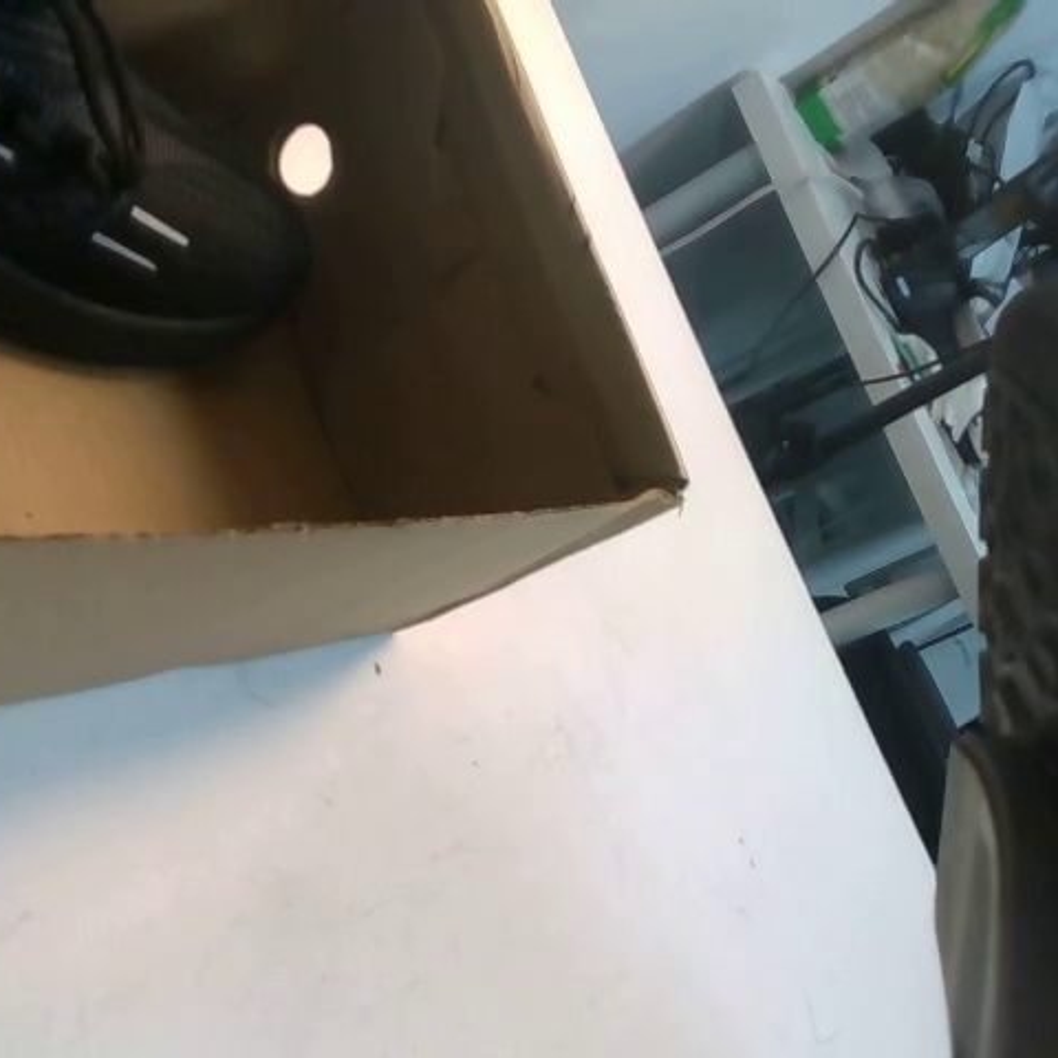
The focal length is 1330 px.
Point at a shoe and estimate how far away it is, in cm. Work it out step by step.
Position in the image: (102, 236)
Endpoints: (122, 65), (122, 364)
Span in pixels = 364 - 65 = 299 px
Real span: about 8.2 cm
Depth = focal length * real span / span in pixels = 1330 * 8.2 / 299 = 36.5 cm
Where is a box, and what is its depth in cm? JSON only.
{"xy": [446, 424], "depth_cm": 44.9}
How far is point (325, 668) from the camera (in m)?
0.426
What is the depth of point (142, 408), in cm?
40.1
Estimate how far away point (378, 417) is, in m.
0.460
